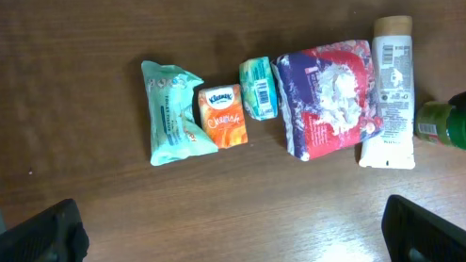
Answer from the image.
Does a leftward nudge carry the white tube toward the centre or away from the centre of the image?
=> Toward the centre
If the camera image were accidentally flipped horizontally once, which side of the gripper would the white tube be on, left or right?
=> Left
